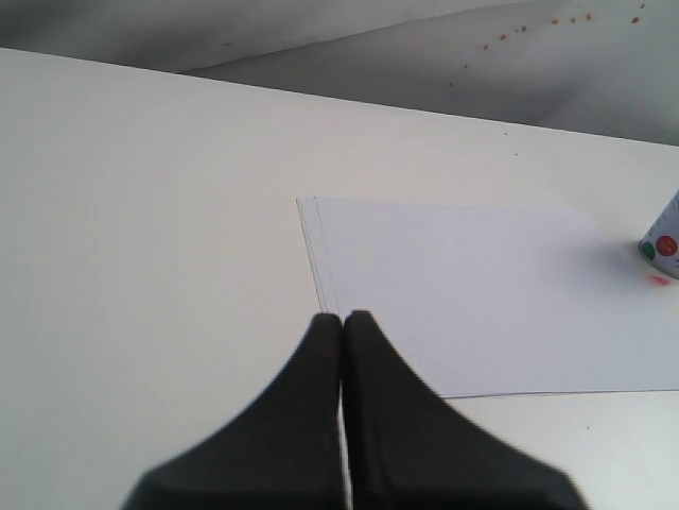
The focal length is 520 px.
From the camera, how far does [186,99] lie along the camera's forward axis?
0.589 metres

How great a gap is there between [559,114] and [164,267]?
72.4 centimetres

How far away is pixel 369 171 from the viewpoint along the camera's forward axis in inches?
21.68

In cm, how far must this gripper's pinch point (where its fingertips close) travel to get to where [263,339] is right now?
24.4

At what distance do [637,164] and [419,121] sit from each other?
0.297m

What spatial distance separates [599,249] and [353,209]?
24.9 centimetres

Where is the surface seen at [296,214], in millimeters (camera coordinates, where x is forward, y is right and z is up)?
(468, -37, 16)

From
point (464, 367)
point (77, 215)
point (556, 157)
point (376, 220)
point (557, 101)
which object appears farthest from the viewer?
point (557, 101)

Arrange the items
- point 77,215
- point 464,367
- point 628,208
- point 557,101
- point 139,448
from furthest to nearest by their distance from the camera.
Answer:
point 557,101 > point 628,208 > point 77,215 > point 464,367 > point 139,448

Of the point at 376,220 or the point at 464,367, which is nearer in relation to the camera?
the point at 464,367

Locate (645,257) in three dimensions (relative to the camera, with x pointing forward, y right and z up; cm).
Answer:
(52.2, 30.4, -2.6)

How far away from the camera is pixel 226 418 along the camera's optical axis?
12.07 inches

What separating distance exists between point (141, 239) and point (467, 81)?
592 mm

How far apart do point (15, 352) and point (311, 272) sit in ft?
0.662

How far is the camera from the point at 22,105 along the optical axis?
50.8 cm

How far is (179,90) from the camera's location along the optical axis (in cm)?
60.2

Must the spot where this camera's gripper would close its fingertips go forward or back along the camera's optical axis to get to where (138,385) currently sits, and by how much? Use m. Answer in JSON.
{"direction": "forward", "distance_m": 0.191}

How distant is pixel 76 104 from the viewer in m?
0.531

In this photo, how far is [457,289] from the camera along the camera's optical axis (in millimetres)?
433

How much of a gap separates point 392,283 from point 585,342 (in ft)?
0.515

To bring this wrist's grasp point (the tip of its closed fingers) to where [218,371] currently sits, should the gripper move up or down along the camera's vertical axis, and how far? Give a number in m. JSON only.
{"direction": "down", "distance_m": 0.056}

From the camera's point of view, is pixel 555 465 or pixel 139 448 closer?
pixel 139 448

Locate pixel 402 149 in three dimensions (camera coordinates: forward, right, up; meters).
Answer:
(0.606, 0.075, 0.095)

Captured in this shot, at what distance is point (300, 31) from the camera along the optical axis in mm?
725

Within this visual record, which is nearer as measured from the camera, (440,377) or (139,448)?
(139,448)

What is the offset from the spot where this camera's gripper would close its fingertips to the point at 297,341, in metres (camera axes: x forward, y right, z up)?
(0.240, -0.029, -0.044)

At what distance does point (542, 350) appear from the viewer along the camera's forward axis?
0.399 meters
